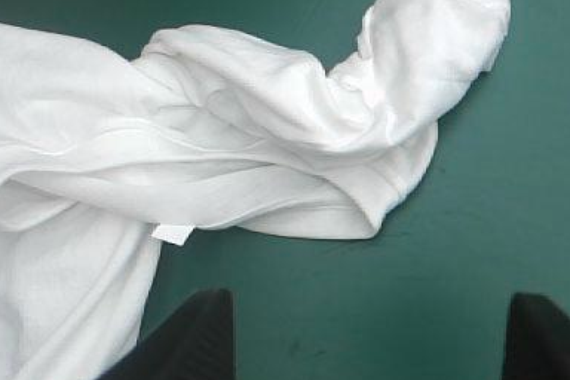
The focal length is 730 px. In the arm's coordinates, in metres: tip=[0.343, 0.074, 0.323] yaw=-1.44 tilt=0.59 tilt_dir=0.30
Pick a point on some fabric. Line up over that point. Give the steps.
Fabric: pixel (43, 149)
Going straight down, the gripper lands at: (413, 323)
Offset right in the image ≈ -0.191 m
Offset up in the image ≈ 0.085 m
Image right, in the arm's axes = (cos(yaw), sin(yaw)) = (cos(-1.44), sin(-1.44)) = (0.130, -0.991)
Image up, in the arm's axes = (-sin(yaw), cos(yaw)) = (0.991, 0.130)
Move = offset right · image right + offset up · image up = -0.191 · (0.130, -0.991) + 0.085 · (0.991, 0.130) = (0.059, 0.200) m
Target = tip + move = (0.343, 0.074) + (0.059, 0.200) = (0.402, 0.274) m
Length of the move = √(0.059² + 0.200²) = 0.209 m
Lined up to begin with (within 0.02 m)? 0.209 ≥ 0.02, so no
